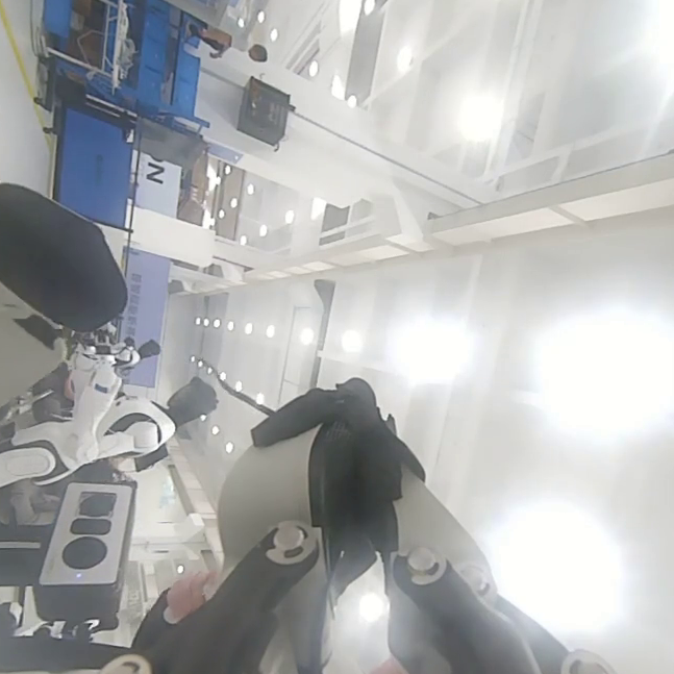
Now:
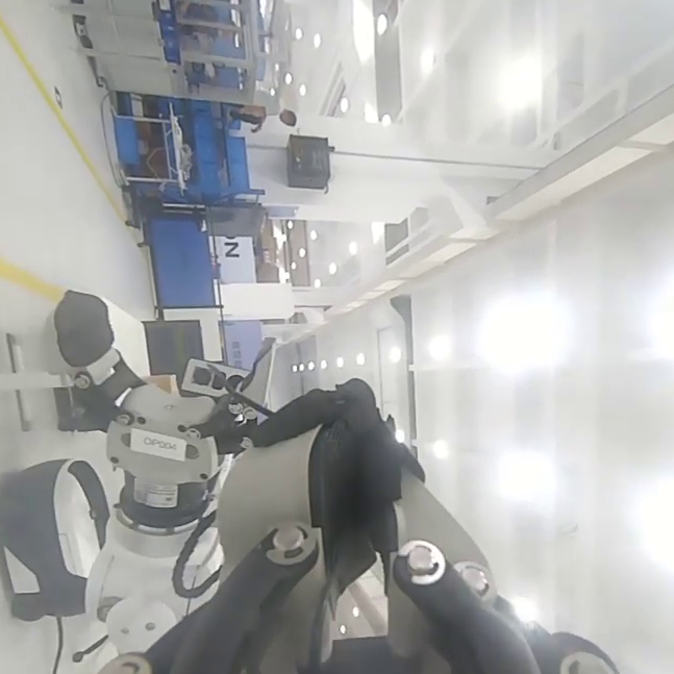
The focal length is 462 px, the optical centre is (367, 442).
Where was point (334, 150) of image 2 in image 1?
[294, 111]
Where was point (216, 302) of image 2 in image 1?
[125, 224]
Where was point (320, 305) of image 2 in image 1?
[241, 264]
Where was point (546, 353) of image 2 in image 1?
[447, 374]
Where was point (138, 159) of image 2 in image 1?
[66, 33]
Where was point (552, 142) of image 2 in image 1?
[496, 183]
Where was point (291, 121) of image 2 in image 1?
[260, 59]
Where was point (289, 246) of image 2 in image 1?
[221, 191]
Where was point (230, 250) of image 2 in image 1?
[154, 173]
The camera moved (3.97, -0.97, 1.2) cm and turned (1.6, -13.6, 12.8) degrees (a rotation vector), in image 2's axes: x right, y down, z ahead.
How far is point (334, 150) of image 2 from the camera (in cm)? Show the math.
Match in image 1: (294, 111)
Lens distortion: small
Without the rotation = (294, 111) rotated by (-1.6, 13.6, -12.8) degrees = (337, 150)
Disparity in x = 337 - 334 = 3 px, too small to triangulate
Estimated depth ≈ 561.4 cm
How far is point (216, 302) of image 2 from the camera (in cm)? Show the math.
Match in image 1: (125, 224)
Lens distortion: small
Without the rotation = (125, 224) rotated by (-1.6, 13.6, -12.8) degrees = (217, 301)
Disparity in x = 217 - 216 = 1 px, too small to triangulate
Estimated depth ≈ 643.3 cm
